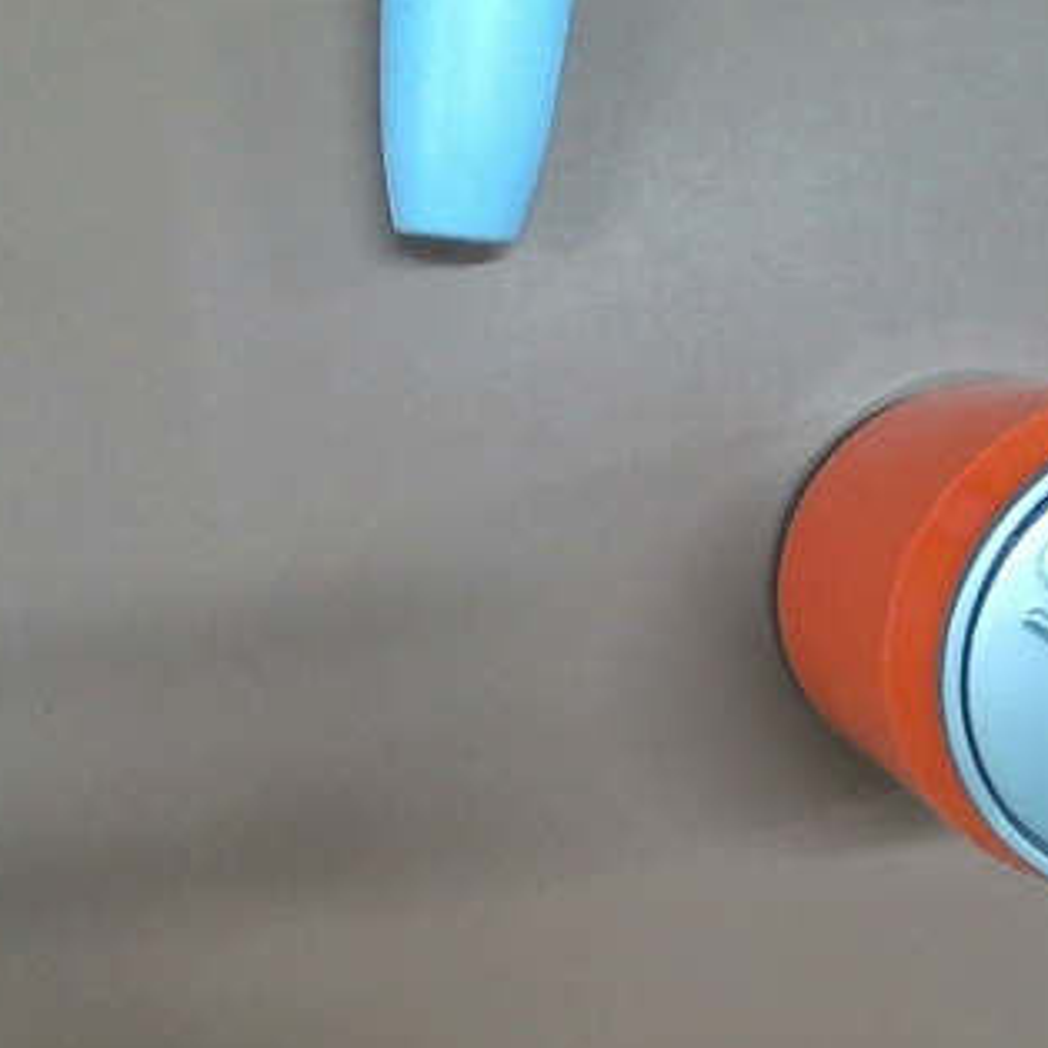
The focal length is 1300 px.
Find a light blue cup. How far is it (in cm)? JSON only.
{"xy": [472, 11], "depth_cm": 49.8}
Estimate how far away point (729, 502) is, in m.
0.608
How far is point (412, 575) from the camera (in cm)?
61.5
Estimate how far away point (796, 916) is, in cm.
65.3
